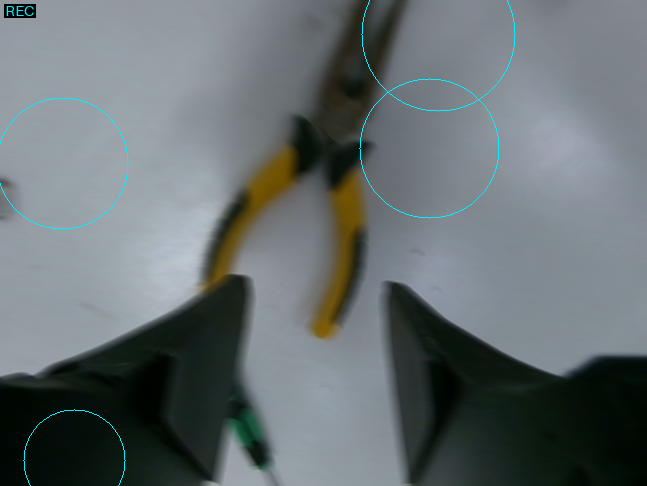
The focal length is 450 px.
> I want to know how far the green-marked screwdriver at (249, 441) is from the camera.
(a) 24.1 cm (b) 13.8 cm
a
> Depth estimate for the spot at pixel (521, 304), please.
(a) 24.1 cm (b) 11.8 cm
a
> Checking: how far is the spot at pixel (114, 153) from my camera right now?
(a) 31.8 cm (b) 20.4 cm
b
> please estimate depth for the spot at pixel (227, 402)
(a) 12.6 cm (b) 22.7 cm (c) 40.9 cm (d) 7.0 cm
a
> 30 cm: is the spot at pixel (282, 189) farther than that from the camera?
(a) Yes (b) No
b
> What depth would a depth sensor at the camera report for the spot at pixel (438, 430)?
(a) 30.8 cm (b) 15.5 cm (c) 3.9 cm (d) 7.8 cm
d
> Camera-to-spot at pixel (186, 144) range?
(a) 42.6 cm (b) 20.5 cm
b
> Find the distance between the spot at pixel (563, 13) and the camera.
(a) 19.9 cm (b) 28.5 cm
a
